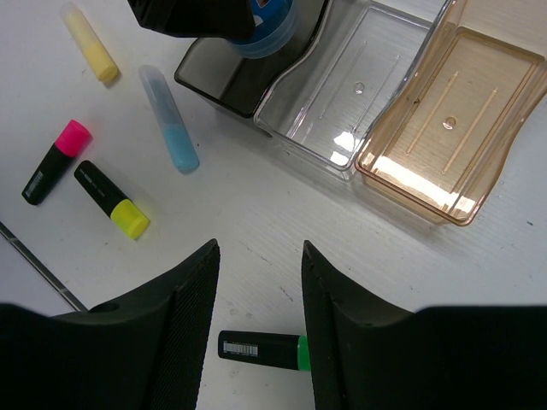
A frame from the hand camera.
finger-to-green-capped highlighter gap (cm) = 16.3
